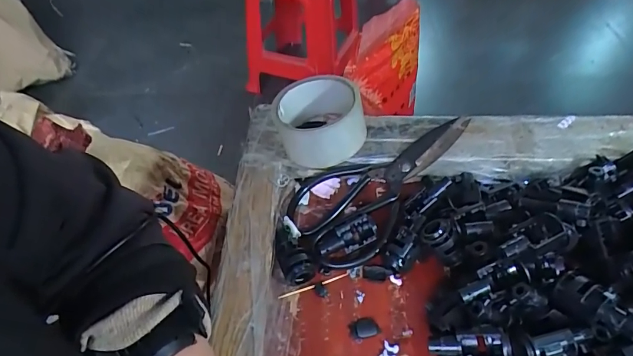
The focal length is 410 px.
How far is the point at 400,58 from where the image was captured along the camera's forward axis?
744mm

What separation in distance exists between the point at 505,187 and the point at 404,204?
95mm

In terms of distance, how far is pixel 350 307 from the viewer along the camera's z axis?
0.334 meters

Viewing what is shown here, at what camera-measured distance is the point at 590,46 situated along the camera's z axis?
200.0 centimetres

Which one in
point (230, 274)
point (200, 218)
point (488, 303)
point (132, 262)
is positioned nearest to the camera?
point (132, 262)

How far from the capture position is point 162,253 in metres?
0.272

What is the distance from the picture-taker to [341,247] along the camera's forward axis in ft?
1.176

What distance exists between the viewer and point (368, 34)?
2.414 ft

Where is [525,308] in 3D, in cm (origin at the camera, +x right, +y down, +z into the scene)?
(15.1, 9.4, 29.4)

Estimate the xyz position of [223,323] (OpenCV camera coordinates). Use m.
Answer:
(-0.071, 0.111, 0.309)

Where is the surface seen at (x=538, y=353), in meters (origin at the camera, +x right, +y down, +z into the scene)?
(0.147, 0.116, 0.270)

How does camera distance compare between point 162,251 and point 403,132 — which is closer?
point 162,251

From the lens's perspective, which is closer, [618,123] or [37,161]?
[37,161]

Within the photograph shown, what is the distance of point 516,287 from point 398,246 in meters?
0.092

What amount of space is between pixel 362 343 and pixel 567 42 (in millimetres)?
2272

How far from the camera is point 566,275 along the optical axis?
0.292 meters

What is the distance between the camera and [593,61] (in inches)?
77.61

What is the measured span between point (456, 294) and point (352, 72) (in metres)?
0.449

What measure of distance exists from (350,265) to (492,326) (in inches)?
4.71

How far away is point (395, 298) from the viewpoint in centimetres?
33.9

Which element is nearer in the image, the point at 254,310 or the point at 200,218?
the point at 254,310

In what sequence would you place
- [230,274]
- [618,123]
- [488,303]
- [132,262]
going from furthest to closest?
[618,123]
[230,274]
[488,303]
[132,262]

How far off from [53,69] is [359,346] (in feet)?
7.207
